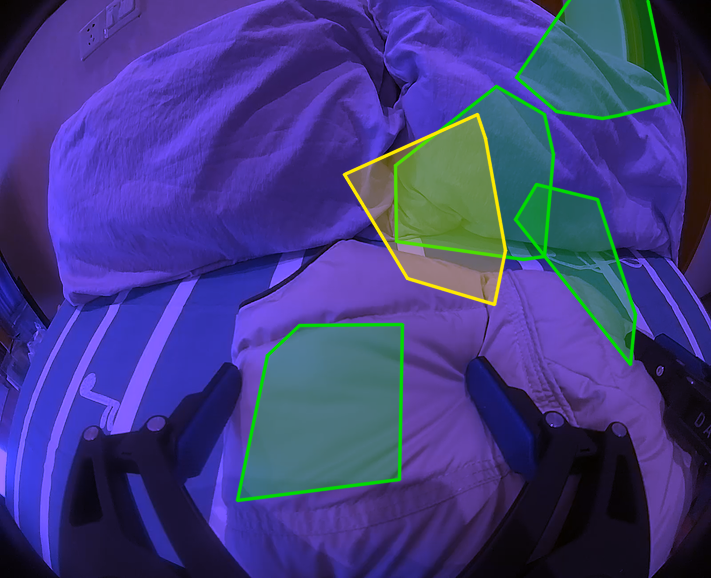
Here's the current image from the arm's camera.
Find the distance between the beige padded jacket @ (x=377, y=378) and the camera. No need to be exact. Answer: 4 inches
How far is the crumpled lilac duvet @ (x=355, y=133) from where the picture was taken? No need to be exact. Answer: 10 inches
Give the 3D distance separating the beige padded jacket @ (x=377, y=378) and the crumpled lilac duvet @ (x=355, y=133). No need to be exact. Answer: 10 inches
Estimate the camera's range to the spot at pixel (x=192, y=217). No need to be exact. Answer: 9 inches
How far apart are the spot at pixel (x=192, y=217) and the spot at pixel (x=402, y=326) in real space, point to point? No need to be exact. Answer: 10 inches
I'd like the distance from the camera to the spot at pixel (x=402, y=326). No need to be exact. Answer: 4 inches
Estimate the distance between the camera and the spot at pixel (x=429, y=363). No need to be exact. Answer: 4 inches
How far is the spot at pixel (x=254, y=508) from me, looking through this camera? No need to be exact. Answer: 3 inches
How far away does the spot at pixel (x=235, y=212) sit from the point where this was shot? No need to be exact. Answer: 10 inches
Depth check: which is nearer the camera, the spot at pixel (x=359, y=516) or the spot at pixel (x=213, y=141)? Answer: The spot at pixel (x=359, y=516)
